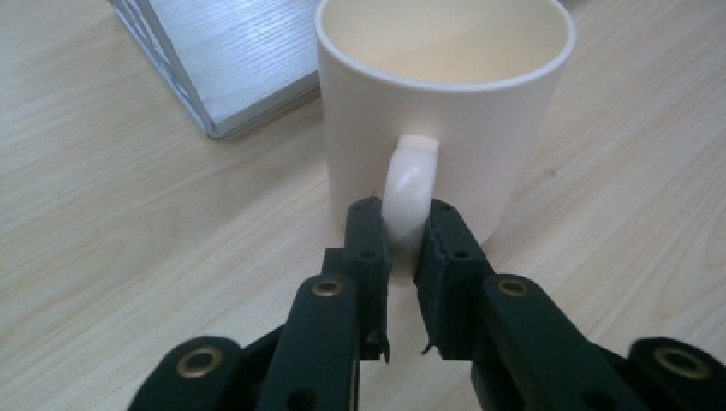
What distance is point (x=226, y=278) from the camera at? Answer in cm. Around 17.4 centimeters.
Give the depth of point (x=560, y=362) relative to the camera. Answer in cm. I'd estimate 5.4 centimeters.
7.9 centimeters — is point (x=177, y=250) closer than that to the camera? No.
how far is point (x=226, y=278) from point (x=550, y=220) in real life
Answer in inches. It's about 6.4 inches.
